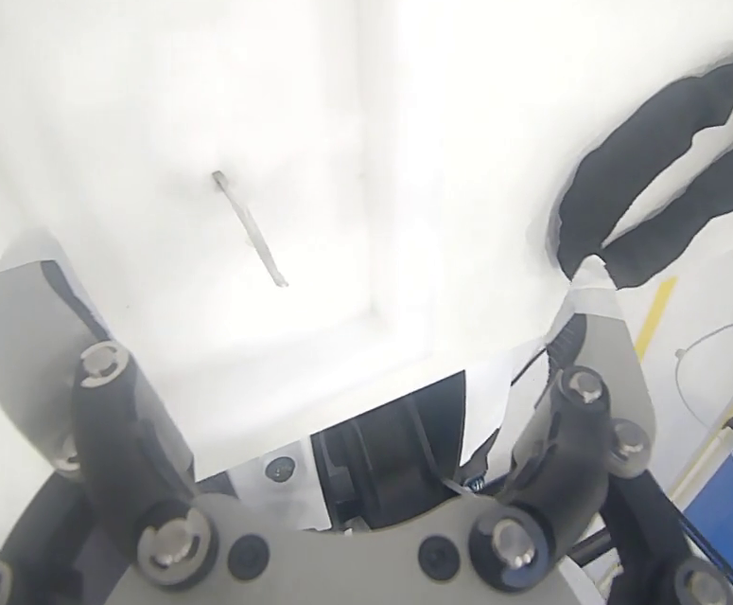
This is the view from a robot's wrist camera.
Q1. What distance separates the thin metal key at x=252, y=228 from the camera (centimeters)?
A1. Around 17.5cm.

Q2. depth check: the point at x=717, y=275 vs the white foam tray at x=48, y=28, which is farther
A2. The point at x=717, y=275 is the farther one.

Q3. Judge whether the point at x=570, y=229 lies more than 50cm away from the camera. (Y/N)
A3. N

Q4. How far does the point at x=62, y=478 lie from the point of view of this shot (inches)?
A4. That's 3.4in.

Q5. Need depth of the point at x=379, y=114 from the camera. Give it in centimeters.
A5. Depth: 17.2cm.

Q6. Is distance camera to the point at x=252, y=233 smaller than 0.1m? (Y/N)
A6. N

